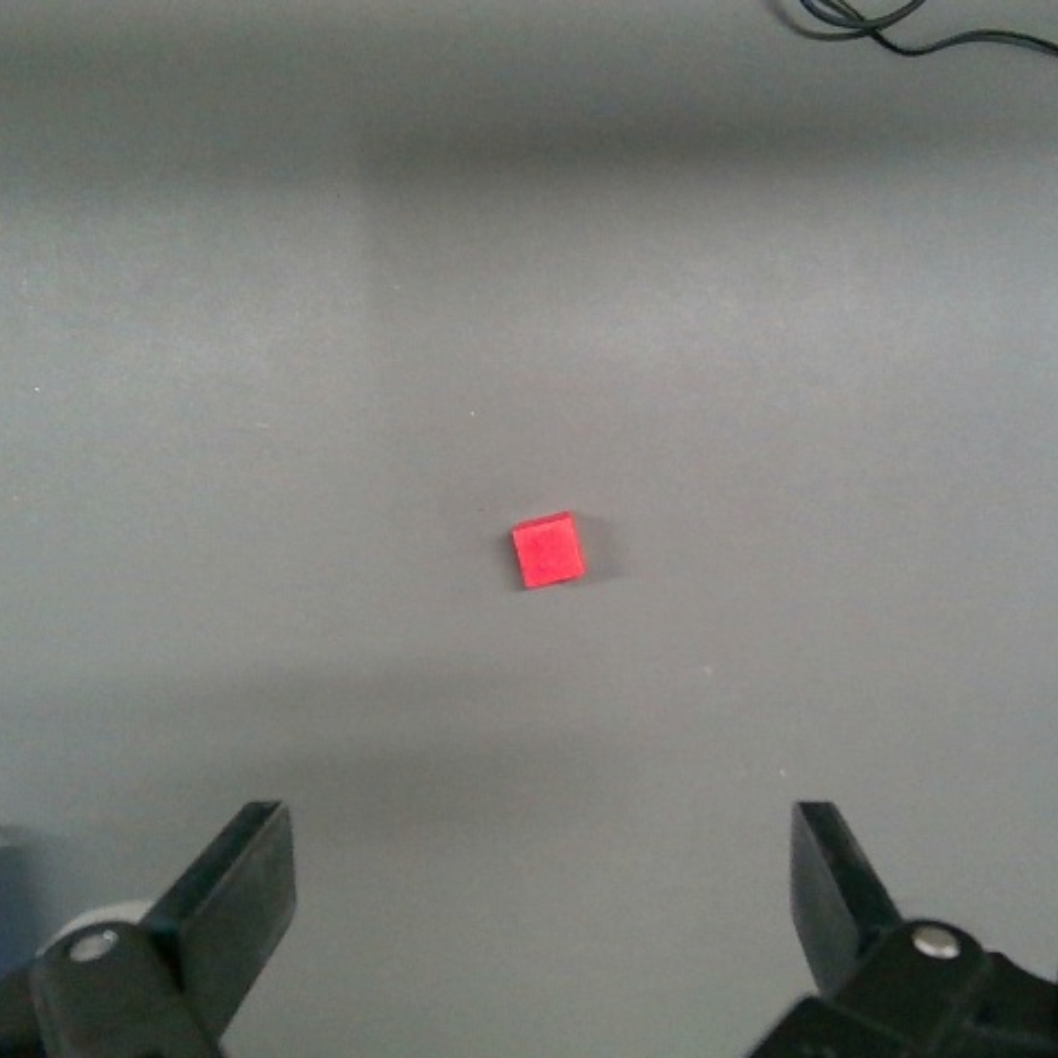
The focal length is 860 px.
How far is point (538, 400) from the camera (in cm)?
53.3
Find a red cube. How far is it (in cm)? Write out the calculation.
Position in the image: (547, 541)
Edges: (541, 519), (556, 583)
Apparent span = √((556 − 541)² + (583 − 519)²) = 66 px
Real span ≈ 4.1 cm
Depth = focal length × real span / apparent span = 860 × 4.1 / 66 = 53.4 cm
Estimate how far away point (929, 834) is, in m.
0.574
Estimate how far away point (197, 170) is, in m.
0.512
